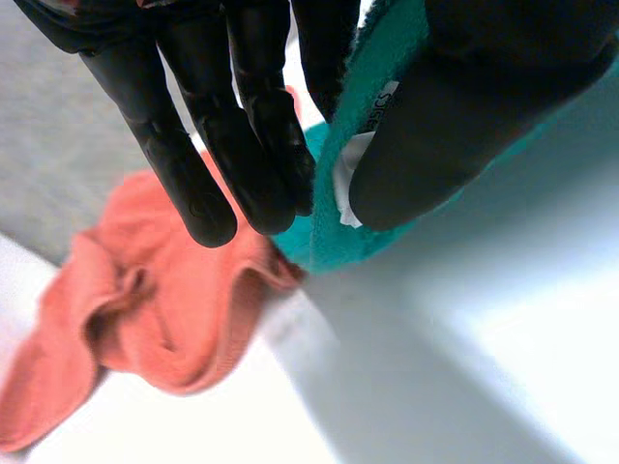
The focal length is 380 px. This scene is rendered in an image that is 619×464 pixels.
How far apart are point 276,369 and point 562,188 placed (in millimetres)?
235

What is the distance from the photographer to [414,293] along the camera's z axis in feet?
0.854

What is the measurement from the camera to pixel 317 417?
24.1 cm

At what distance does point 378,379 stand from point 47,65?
0.680 metres

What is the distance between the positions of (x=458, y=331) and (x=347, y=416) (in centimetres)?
8.6

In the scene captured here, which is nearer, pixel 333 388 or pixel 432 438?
pixel 432 438

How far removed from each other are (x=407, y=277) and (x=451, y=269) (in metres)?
0.030

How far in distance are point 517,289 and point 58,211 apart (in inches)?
28.84

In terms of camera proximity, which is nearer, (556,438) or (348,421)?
(556,438)

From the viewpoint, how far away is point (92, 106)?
0.639 m

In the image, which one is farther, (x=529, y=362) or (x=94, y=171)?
(x=94, y=171)

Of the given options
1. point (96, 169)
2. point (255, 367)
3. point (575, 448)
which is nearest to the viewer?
point (575, 448)

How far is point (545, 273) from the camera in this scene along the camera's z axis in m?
0.230

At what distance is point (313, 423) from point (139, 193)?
39.9cm

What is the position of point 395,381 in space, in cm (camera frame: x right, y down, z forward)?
(5.2, 9.0, 23.3)

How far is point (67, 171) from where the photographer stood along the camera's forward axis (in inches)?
25.89

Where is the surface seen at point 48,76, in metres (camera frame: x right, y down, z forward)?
(-0.416, -0.252, 0.598)

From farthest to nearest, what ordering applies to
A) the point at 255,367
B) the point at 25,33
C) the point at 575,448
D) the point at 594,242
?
the point at 25,33 → the point at 255,367 → the point at 594,242 → the point at 575,448

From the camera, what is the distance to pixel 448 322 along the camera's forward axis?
9.42 inches

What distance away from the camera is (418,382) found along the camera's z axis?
8.94 inches

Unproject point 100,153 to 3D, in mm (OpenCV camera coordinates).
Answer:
(-374, -146, 670)

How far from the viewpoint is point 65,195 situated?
670mm

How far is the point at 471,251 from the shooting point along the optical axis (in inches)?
10.21
